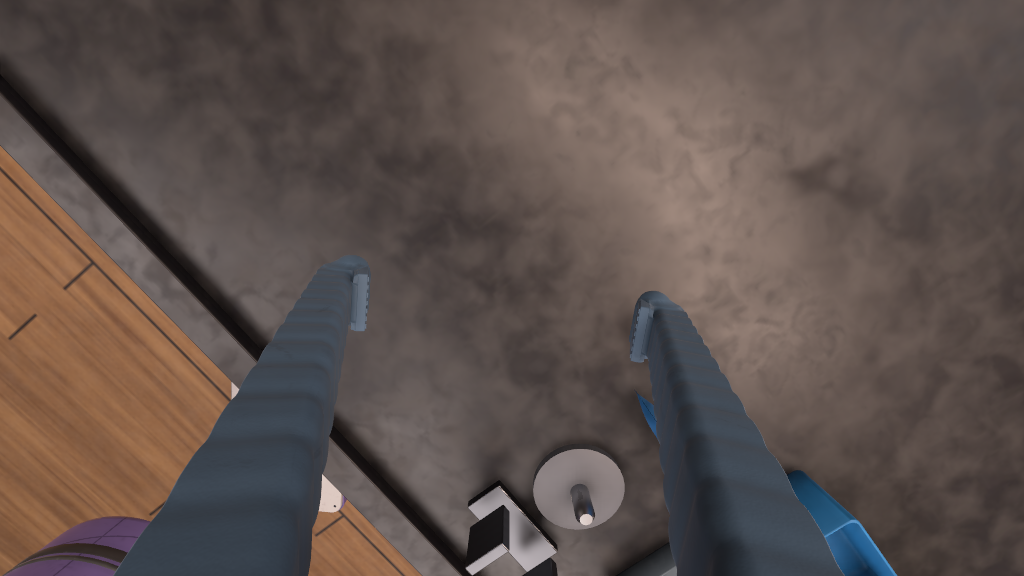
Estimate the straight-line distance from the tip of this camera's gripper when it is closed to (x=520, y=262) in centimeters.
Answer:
15.0

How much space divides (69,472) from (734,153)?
226.2 centimetres

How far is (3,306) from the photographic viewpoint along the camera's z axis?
135.1 cm

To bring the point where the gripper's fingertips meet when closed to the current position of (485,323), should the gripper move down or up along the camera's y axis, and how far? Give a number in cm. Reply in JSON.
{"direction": "down", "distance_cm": 2.8}

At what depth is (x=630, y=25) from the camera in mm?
400

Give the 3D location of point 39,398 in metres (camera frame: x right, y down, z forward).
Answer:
(-1.644, 0.384, 1.416)

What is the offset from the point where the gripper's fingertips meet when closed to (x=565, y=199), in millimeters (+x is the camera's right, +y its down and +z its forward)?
(64, -106, 130)

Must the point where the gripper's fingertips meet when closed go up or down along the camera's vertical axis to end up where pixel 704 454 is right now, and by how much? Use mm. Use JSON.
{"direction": "down", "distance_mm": 30}

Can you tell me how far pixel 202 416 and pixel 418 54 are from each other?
1.587m

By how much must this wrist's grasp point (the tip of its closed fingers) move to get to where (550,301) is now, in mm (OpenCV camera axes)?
(50, 3, 152)

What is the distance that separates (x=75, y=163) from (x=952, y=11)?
887 mm

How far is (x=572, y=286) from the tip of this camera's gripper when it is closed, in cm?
16.7

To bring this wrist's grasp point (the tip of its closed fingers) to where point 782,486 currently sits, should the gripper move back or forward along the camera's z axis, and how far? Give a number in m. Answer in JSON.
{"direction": "back", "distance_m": 0.210}

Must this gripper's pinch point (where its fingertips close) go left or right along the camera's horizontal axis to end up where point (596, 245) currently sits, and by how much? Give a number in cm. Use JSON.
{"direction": "right", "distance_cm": 9.9}

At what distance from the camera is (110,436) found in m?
1.446

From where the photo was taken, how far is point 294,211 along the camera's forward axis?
43.4 cm

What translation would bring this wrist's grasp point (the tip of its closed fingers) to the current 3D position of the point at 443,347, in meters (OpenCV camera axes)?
(-0.072, 0.056, 0.162)

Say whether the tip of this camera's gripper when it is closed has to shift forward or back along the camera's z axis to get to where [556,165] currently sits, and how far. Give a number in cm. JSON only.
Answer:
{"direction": "forward", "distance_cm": 12.3}

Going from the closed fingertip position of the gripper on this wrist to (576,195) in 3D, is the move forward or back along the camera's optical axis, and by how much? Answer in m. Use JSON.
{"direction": "forward", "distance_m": 0.129}

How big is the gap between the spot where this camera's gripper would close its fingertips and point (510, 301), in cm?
15.2
